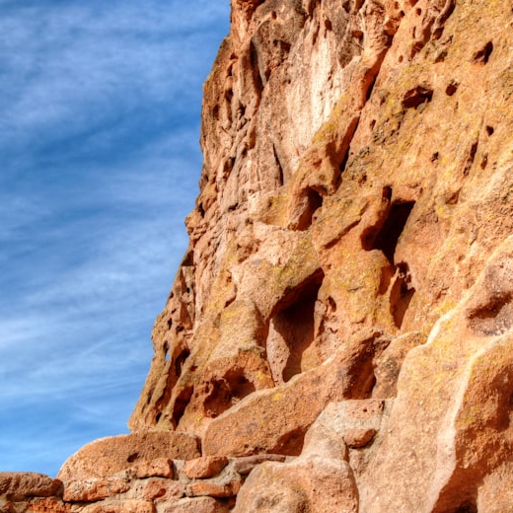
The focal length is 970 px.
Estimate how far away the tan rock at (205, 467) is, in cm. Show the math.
Edge pixels: (182, 470), (228, 463)
Physical span ≈ 32.1 cm
Span in pixels = √((228 − 182)² + (470 − 463)²) = 47 px
Depth = focal length × physical span ÷ span in pixels = 970 × 32.1 ÷ 47 = 662.5 cm
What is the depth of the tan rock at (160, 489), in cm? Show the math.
Edge pixels: (136, 489), (184, 489)
Physical span ≈ 32.9 cm
Span in pixels = 184 − 136 = 48 px
Depth = focal length × physical span ÷ span in pixels = 970 × 32.9 ÷ 48 = 664.9 cm
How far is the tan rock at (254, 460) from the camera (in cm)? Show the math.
Edge pixels: (237, 473), (284, 455)
Physical span ≈ 35.2 cm
Span in pixels = √((284 − 237)² + (473 − 455)²) = 50 px
Depth = focal length × physical span ÷ span in pixels = 970 × 35.2 ÷ 50 = 682.9 cm
